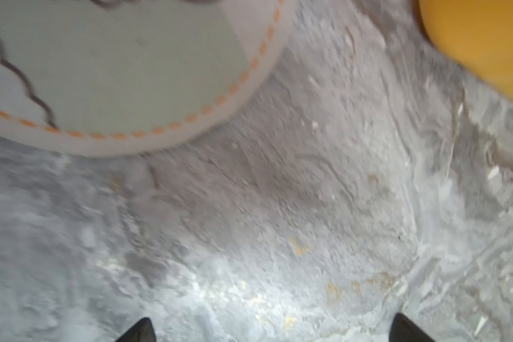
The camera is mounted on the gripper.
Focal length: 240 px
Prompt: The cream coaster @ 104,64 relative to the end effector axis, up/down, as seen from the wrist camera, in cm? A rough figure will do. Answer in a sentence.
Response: From the hand camera's perspective, the cream coaster @ 104,64 is offset from the gripper centerline by 9 centimeters up.

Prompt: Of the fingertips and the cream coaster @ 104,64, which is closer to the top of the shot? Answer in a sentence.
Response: The cream coaster @ 104,64 is closer to the top edge than the fingertips.

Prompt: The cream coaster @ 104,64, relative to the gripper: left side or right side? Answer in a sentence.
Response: In this image, the cream coaster @ 104,64 sits on the gripper's left.

